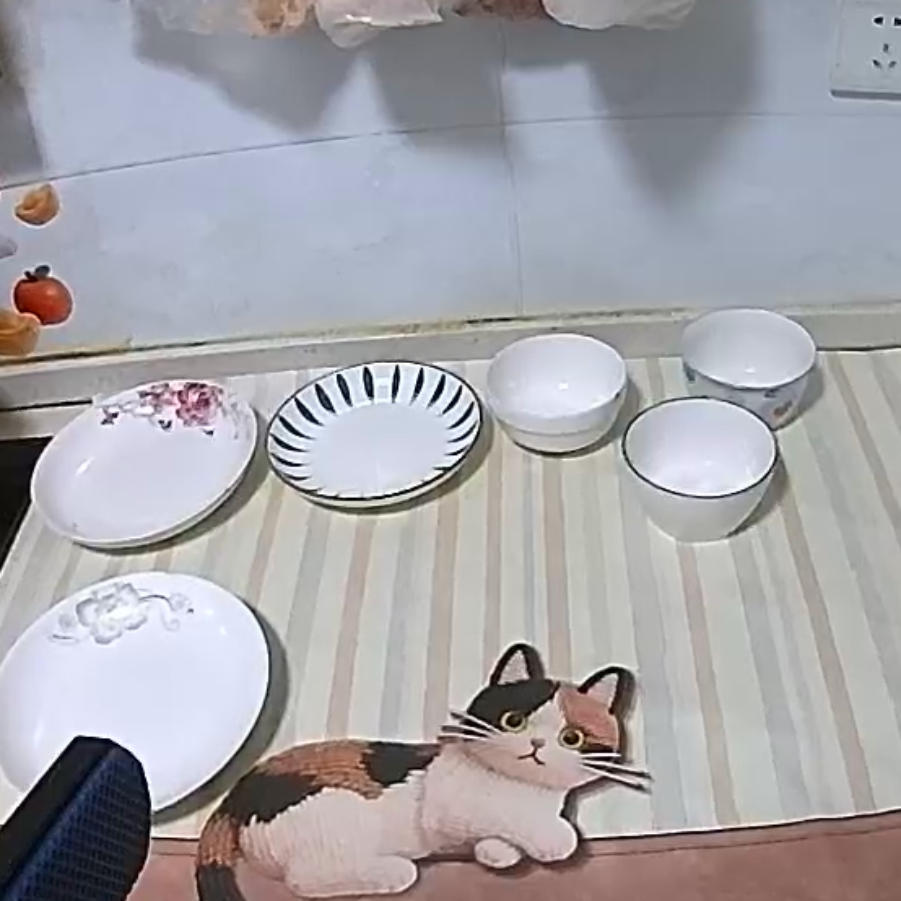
The blue-striped plate at column 391, row 430 — how wide is it in reality?
(A) 178 millimeters
(B) 119 millimeters
=> A
Between the plain white plate at column 156, row 664 and the blue-striped plate at column 391, row 430, which is nearer the lens?
(A) the blue-striped plate
(B) the plain white plate
=> B
need distance the striped cloth at column 843, row 657 to the plain white plate at column 156, row 664
(A) 309 millimeters
(B) 471 millimeters
=> B
